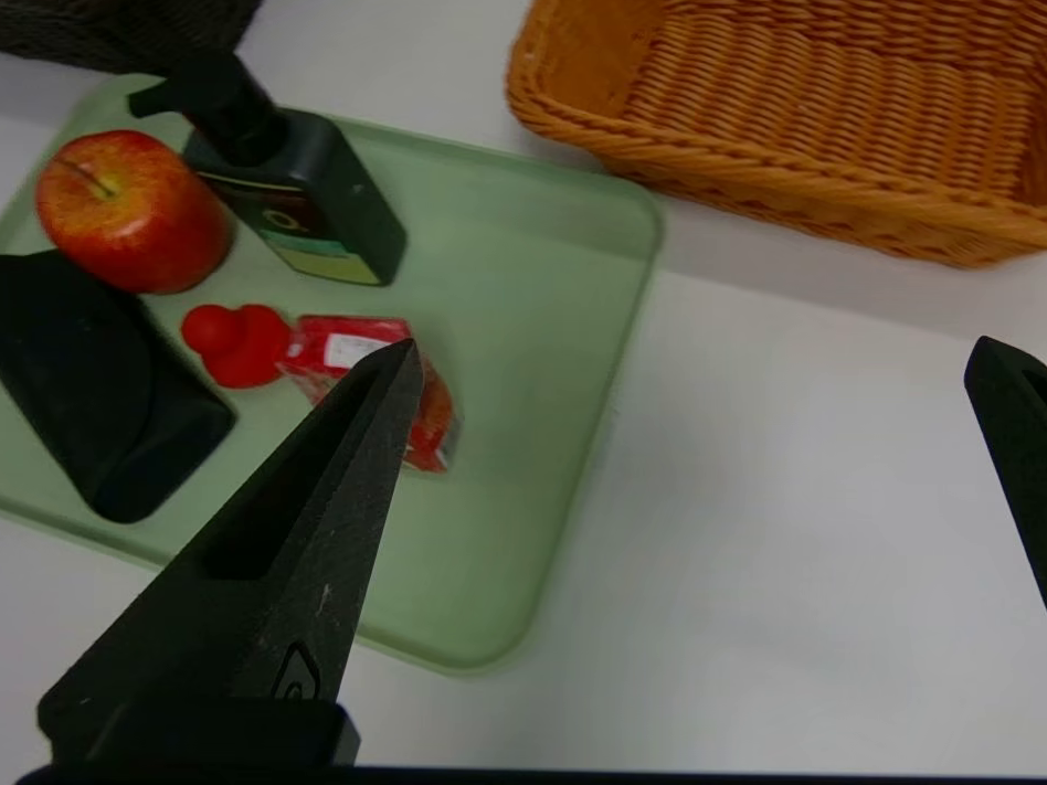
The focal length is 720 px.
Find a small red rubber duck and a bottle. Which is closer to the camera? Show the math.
Small red rubber duck: pixel (239, 339), depth ≈ 35.7 cm
Bottle: pixel (273, 157), depth ≈ 30.3 cm
Depths: 30.3 < 35.7
Answer: bottle
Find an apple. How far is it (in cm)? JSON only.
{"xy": [130, 212], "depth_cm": 34.4}
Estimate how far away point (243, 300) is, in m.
0.40
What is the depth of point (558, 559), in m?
0.34
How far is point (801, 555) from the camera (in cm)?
33.4
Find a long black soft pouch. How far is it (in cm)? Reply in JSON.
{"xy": [130, 422], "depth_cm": 33.9}
